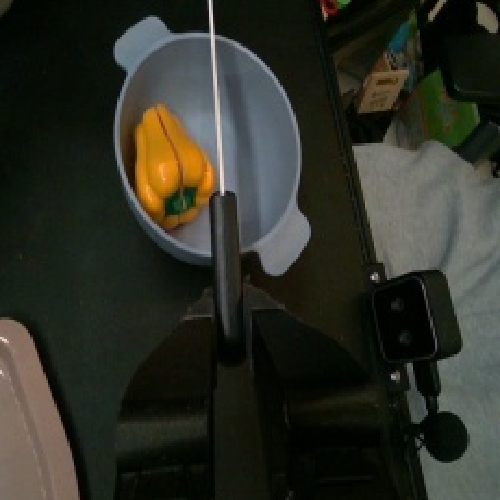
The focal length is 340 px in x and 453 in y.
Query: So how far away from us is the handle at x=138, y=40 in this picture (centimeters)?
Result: I'd say 21.2cm.
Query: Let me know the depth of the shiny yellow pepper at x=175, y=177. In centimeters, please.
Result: It's about 20.0cm away.
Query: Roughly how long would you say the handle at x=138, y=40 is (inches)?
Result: It's 1.4in long.
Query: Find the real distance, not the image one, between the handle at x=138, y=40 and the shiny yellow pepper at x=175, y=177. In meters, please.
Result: Approximately 0.072m.
